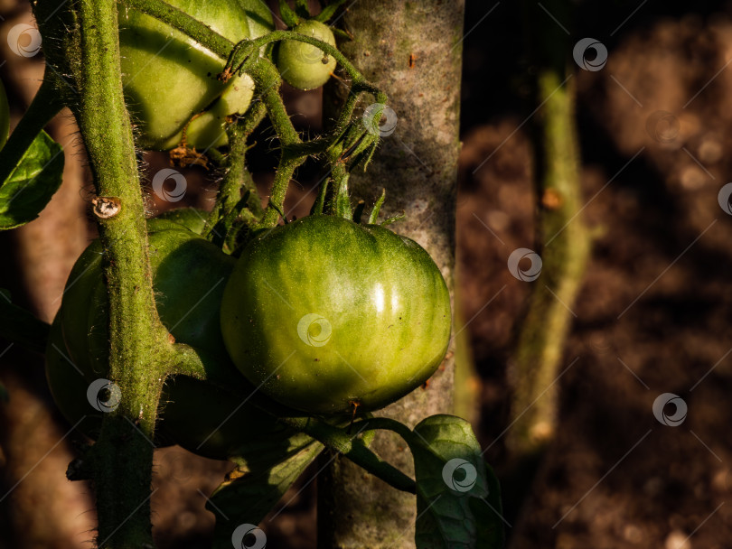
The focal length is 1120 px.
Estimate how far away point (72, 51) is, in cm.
31.7
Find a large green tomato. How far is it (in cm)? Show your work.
Position in the image: (185, 321)
Edges: (88, 248), (245, 456)
Apparent size = √((245 - 88)² + (456 - 248)²) = 261 px
Physical size ≈ 8.3 cm
Depth = focal length · physical size / apparent size = 1120 · 8.3 / 261 = 35.6 cm
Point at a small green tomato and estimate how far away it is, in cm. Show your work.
Position in the image: (306, 57)
Edges: (296, 87), (318, 21)
Apparent size = √((318 - 296)² + (87 - 21)²) = 70 px
Physical size ≈ 2.3 cm
Depth = focal length · physical size / apparent size = 1120 · 2.3 / 70 = 36.8 cm
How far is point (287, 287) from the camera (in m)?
0.329
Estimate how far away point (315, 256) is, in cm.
33.1
